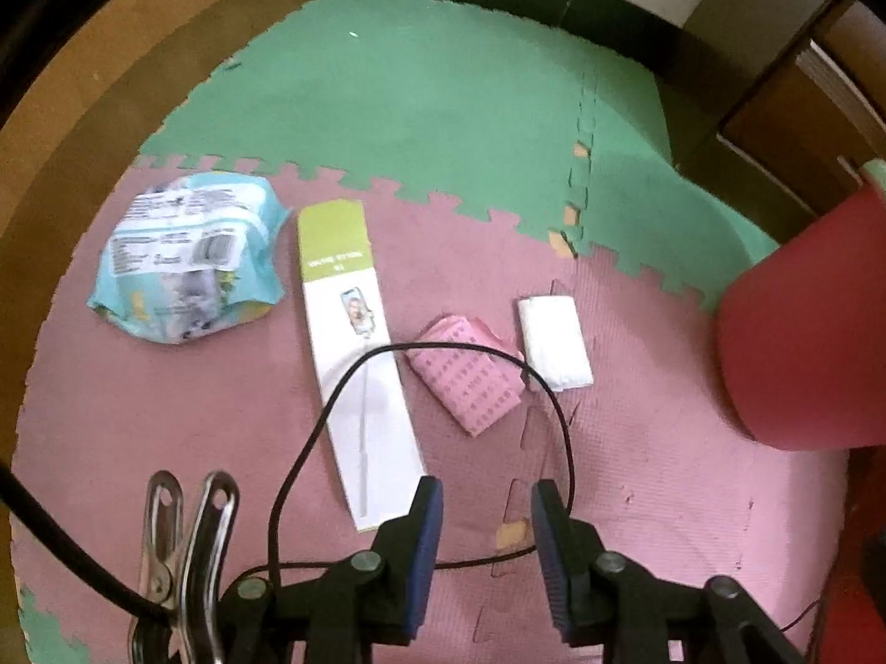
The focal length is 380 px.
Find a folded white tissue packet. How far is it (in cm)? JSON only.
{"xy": [555, 341], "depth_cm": 30.1}
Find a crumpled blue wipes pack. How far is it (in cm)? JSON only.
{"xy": [186, 258], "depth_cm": 20.8}
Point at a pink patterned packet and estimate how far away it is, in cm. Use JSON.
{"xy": [469, 376], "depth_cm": 28.4}
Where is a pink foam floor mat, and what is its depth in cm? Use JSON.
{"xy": [654, 475], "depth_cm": 30.7}
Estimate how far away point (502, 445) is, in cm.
28.4
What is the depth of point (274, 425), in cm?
24.9
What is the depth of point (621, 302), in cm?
33.7
